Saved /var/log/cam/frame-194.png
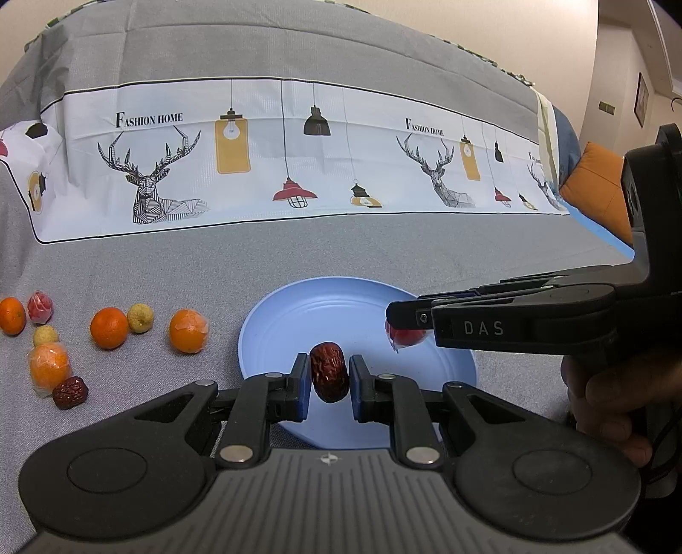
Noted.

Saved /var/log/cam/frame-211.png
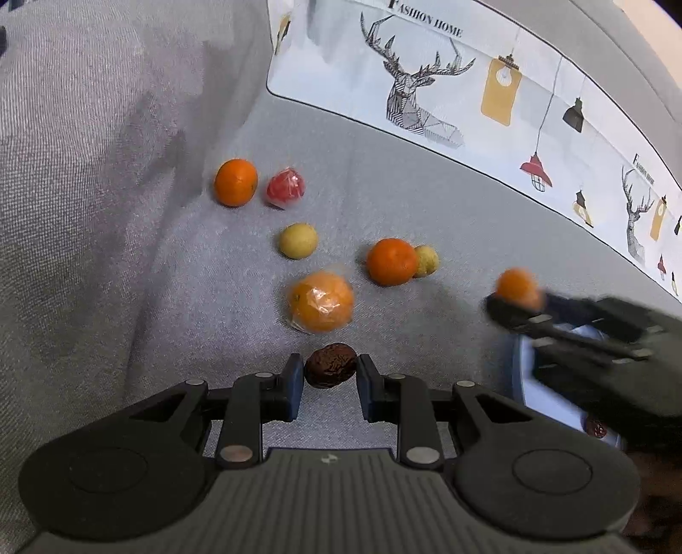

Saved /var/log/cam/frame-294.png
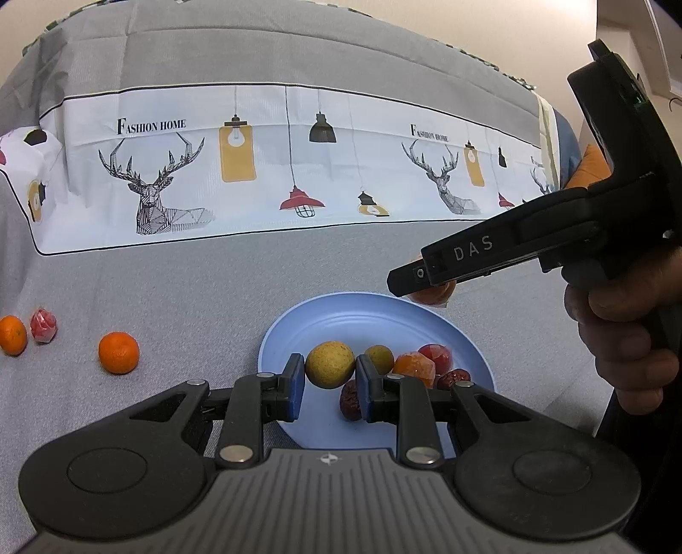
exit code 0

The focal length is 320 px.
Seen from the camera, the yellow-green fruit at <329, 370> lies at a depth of 13.9 cm.
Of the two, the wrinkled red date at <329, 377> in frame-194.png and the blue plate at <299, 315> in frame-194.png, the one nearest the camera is the wrinkled red date.
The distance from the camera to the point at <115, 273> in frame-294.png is 31.8 cm.
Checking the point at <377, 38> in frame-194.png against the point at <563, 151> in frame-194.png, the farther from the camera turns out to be the point at <563, 151> in frame-194.png.
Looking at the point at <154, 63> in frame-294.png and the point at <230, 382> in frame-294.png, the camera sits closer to the point at <230, 382> in frame-294.png.
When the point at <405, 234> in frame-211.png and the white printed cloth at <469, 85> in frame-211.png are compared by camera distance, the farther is the white printed cloth at <469, 85> in frame-211.png.
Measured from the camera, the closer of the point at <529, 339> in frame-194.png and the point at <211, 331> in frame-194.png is the point at <529, 339> in frame-194.png.
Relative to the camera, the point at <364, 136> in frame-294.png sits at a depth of 60.7 cm.
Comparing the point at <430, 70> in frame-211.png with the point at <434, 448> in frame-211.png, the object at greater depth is the point at <430, 70> in frame-211.png.
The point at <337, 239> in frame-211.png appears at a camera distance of 25.4 cm.
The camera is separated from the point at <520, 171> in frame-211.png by 41.6 cm.
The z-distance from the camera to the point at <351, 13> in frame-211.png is 33.4 cm.
